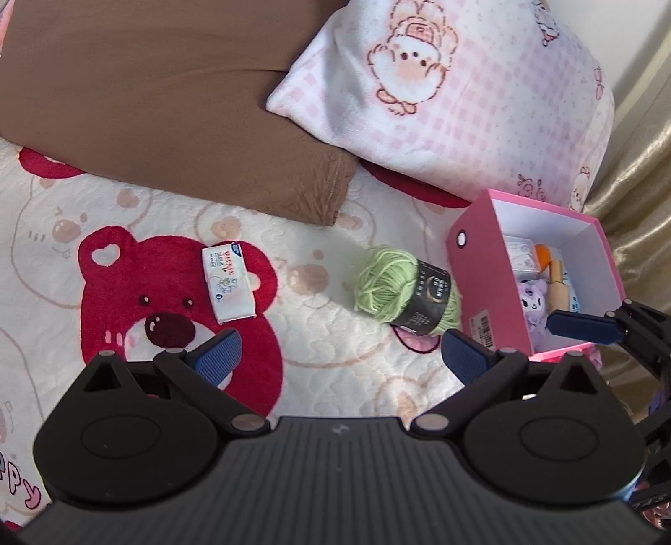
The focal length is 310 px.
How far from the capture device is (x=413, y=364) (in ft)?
1.079

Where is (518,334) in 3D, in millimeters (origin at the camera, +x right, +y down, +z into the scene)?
(180, 76, 268)

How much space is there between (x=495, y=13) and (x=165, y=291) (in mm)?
521

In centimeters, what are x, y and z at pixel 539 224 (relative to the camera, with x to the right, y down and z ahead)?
(30.9, -5.2, 40.6)

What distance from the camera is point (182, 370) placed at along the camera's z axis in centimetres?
7.9

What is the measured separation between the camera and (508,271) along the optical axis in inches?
11.54

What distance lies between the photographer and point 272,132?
315 millimetres

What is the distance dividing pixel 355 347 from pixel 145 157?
32.5 centimetres

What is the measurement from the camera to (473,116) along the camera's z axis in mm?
354

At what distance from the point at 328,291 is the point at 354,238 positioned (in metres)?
0.076

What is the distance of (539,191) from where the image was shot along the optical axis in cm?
44.3

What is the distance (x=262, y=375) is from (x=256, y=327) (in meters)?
0.050

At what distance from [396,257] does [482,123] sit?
239 millimetres

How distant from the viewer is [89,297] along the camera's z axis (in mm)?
257

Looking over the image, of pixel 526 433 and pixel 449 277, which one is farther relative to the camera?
pixel 449 277

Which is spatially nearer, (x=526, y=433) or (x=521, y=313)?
(x=526, y=433)

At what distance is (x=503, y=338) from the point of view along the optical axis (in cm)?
28.9

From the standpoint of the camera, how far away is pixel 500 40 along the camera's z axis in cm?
29.9

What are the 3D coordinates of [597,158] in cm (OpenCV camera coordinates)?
(54.6, -21.0, 46.3)

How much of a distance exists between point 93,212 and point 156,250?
112mm

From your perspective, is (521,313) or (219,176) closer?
(521,313)
